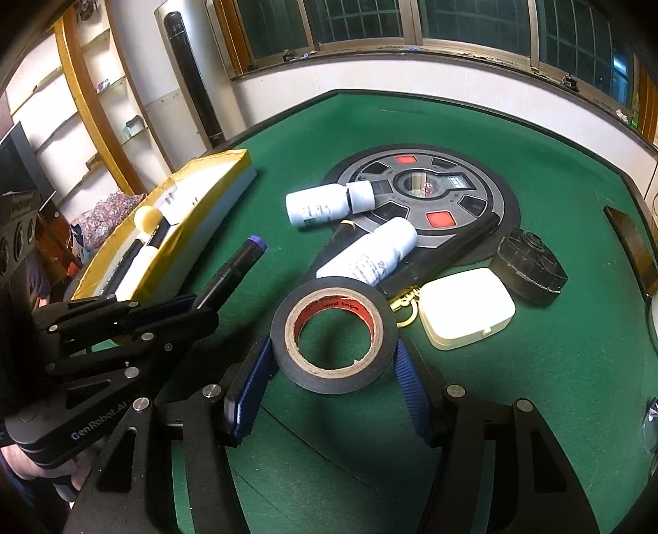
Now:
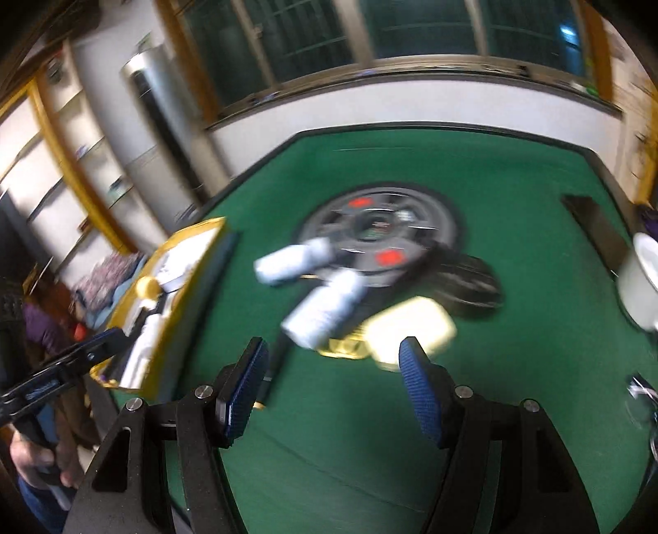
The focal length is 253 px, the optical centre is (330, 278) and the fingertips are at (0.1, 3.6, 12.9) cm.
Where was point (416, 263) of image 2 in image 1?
[471, 231]
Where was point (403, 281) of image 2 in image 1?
[456, 247]
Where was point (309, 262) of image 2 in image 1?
[349, 206]
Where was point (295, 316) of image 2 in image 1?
[331, 260]
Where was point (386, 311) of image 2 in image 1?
[438, 276]
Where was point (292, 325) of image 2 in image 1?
[327, 271]
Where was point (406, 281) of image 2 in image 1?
[459, 247]
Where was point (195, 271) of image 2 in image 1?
[204, 204]
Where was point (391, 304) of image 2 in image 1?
[443, 269]
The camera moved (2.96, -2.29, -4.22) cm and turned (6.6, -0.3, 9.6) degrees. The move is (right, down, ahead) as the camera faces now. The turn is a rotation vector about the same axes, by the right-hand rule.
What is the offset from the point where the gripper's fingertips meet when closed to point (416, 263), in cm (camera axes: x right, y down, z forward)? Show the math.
Match in image 1: (471, 231)
Lens distortion: too large to triangulate
Depth by eye ~ 23.0 cm
Right of the camera ~ 8.1 cm
Down from the camera ~ -1.5 cm
From the fingertips = (right, down, depth) - fingertips = (8.1, -1.5, 23.0) - (0.1, 3.6, 12.9) = (8.0, -5.1, 10.1) cm
If I closed now, would that point be between the fingertips? no
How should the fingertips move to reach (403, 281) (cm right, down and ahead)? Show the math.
Match in image 1: (456, 247)
Lens distortion: too large to triangulate
Depth by eye ~ 21.7 cm
Right of the camera = (x - centre x) * depth / focal length = (403 - 330) * 21.7 / 253 = 6.3 cm
Down from the camera = (y - centre y) * depth / focal length = (281 - 278) * 21.7 / 253 = 0.3 cm
From the fingertips = (right, down, depth) - fingertips = (6.3, 0.3, 21.7) - (0.1, 3.6, 12.9) = (6.2, -3.3, 8.8) cm
If I closed now, would that point be between the fingertips? no
